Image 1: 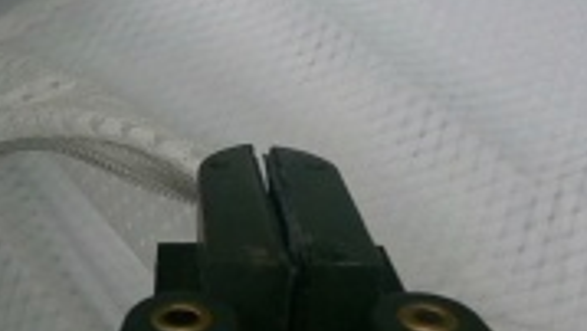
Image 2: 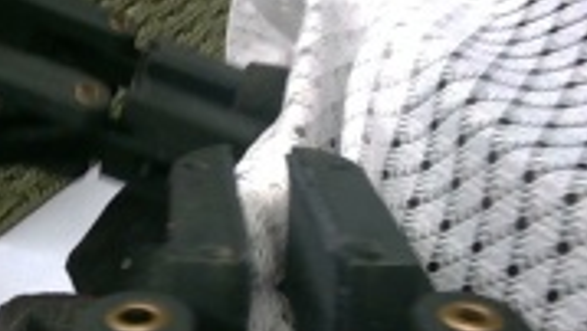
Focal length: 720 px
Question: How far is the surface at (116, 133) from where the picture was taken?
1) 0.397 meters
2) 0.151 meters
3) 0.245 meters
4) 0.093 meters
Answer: 2)

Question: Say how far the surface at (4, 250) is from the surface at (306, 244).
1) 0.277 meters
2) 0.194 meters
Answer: 1)

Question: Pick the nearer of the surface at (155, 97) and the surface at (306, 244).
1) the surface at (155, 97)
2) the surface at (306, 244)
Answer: 2)

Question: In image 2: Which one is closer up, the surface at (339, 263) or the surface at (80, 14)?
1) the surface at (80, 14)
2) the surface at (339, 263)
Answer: 2)

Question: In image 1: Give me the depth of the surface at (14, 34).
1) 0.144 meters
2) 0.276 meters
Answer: 2)

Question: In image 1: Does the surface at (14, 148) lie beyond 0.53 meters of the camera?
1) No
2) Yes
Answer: 1)

